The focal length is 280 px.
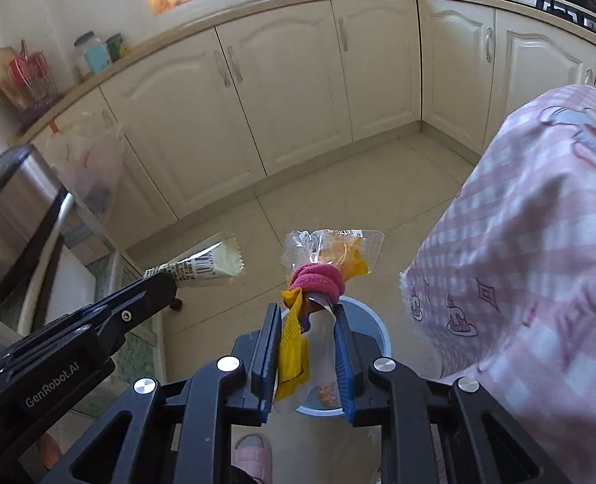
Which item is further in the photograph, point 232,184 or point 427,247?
point 232,184

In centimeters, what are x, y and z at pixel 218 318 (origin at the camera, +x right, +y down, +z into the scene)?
(-27.2, 26.1, 89.5)

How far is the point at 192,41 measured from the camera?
0.685 metres

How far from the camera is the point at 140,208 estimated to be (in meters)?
1.022

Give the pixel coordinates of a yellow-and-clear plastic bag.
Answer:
[332, 252]

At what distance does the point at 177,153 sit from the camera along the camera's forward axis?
94.8cm

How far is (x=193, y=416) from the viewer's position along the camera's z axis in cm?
5.7

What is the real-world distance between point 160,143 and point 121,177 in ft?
0.686

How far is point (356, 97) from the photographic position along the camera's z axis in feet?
3.495

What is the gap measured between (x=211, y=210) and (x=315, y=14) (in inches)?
36.33

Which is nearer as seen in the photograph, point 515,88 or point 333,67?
point 515,88

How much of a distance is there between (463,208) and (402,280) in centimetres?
24.6

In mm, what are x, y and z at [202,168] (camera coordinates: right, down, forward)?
(-380, -293, 1034)

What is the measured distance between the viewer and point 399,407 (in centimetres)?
6.0

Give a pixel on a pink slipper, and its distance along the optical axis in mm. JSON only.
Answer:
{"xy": [255, 459], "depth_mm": 531}

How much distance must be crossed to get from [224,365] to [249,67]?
1.006 metres

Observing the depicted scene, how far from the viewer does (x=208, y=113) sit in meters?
0.893

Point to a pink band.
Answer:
(318, 281)

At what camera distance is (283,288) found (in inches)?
36.15

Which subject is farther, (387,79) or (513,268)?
(387,79)
